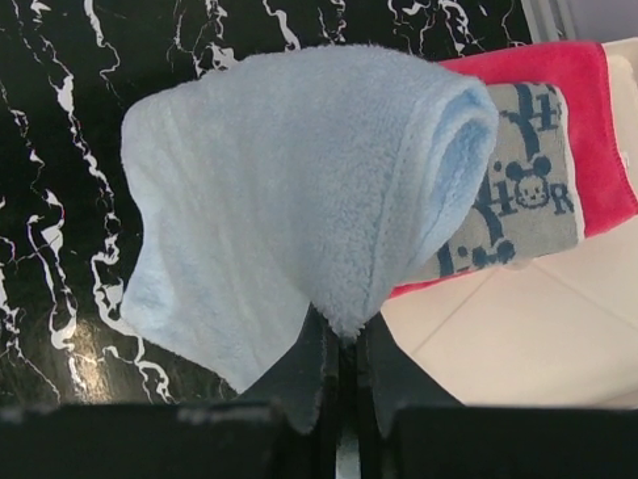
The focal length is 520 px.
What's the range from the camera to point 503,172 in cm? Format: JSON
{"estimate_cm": 35.8}

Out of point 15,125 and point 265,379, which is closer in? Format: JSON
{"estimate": "point 265,379"}

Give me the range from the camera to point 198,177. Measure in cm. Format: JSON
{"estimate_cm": 20.5}

